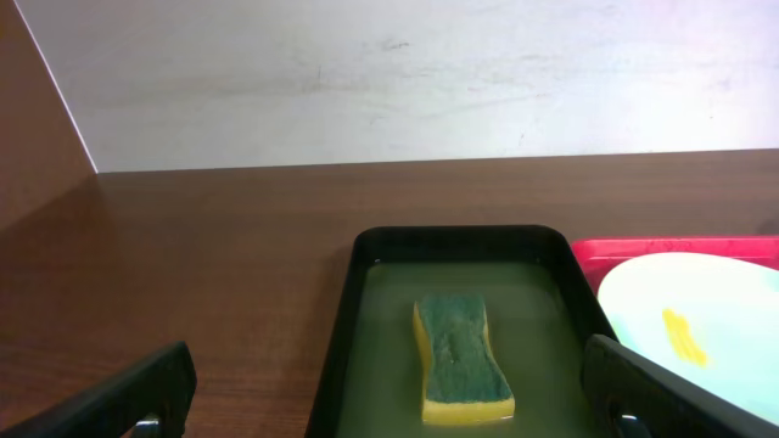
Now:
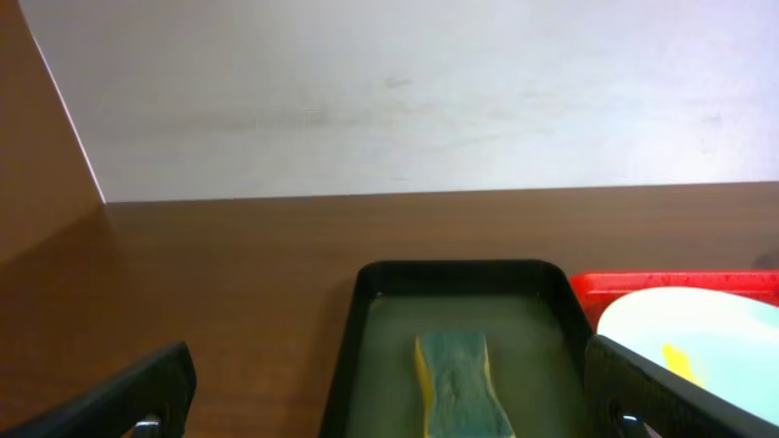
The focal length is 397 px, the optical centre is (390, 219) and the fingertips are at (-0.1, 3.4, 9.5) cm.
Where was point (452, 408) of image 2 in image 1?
[450, 370]
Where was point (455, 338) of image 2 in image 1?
[454, 302]
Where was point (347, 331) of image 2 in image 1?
[344, 297]
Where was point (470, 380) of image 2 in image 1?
[469, 343]
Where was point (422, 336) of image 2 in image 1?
[421, 300]
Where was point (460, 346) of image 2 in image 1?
[459, 309]
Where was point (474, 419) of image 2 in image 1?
[472, 381]
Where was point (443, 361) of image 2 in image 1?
[442, 325]
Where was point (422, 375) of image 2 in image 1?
[421, 339]
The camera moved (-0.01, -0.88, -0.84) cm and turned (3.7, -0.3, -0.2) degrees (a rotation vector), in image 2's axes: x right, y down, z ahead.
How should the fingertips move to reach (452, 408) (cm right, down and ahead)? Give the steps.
Same point in image 1: (450, 370)
Lens distortion: small
Without the rotation = (450, 370) rotated by (-3.7, 0.3, 0.2) degrees = (453, 400)
Disparity in y = 400 − 408 = -8 px, too small to triangulate
Depth ≈ 25.2 cm
Right of the camera = (x − centre x) × depth / focal length = (452 − 390) × 25.2 / 397 = 3.9 cm
Down from the camera = (y − centre y) × depth / focal length = (408 − 219) × 25.2 / 397 = 12.0 cm
Offset = (right, down, depth) − fingertips = (3.9, 12.0, 25.2) − (-0.1, 3.4, 9.5) = (4.0, 8.6, 15.7) cm
Between the fingers? no
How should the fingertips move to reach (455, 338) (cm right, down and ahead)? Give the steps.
Same point in image 1: (454, 302)
Lens distortion: small
Without the rotation = (454, 302) rotated by (-3.7, 0.3, 0.2) degrees = (457, 329)
Disparity in y = 329 − 338 = -9 px, too small to triangulate
Depth ≈ 30.6 cm
Right of the camera = (x − centre x) × depth / focal length = (455 − 390) × 30.6 / 397 = 5.0 cm
Down from the camera = (y − centre y) × depth / focal length = (338 − 219) × 30.6 / 397 = 9.2 cm
Offset = (right, down, depth) − fingertips = (5.0, 9.2, 30.6) − (-0.1, 3.4, 9.5) = (5.1, 5.8, 21.1) cm
Between the fingers? no
